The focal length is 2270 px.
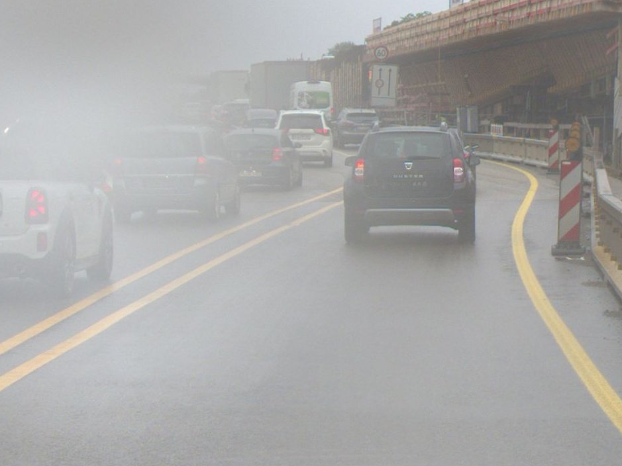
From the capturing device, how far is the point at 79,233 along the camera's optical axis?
20.7 m

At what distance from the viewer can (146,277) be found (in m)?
24.5

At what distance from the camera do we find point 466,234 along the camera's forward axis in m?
29.2

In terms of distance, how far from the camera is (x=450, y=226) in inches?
1226

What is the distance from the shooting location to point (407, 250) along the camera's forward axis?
2919cm

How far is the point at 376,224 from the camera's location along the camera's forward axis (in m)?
30.4

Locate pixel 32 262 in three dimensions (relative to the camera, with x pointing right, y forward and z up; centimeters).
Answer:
(-253, 2058, -27)

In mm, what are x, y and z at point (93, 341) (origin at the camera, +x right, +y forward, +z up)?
(-1642, 17139, -818)

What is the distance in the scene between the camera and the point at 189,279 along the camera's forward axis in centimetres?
2386

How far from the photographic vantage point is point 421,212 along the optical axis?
30.2 meters

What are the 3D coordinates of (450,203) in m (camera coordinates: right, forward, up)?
(1.79, 29.33, 0.38)

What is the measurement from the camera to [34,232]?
20.6 metres
